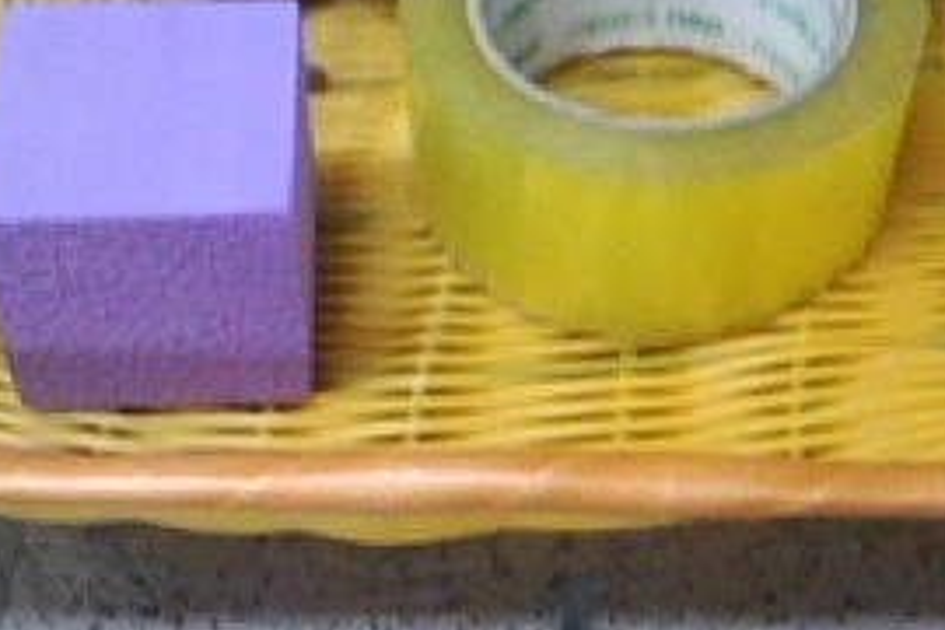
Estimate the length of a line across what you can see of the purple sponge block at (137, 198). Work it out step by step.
True size ≈ 8.1 cm
Opposite edges: (134, 0), (142, 405)
Size in pixels = sqrt((142 - 134)^2 + (405 - 0)^2) = 405 px
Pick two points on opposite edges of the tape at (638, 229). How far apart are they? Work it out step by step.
True size ≈ 9.9 cm
Opposite edges: (411, 96), (908, 96)
Size in pixels = 908 - 411 = 497 px
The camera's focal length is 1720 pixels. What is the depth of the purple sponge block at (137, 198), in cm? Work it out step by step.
Distance = focal length * true size / size in pixels = 1720 * 8.1 / 405 = 34.4 cm
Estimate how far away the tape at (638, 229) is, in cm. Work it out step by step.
Distance = focal length * true size / size in pixels = 1720 * 9.9 / 497 = 34.3 cm
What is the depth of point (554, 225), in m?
0.341
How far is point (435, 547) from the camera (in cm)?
34.6
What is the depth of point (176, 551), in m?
0.348
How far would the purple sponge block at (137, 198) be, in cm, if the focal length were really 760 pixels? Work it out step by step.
Distance = focal length * true size / size in pixels = 760 * 8.1 / 405 = 15.2 cm
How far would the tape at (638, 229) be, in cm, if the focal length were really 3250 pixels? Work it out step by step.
Distance = focal length * true size / size in pixels = 3250 * 9.9 / 497 = 64.7 cm
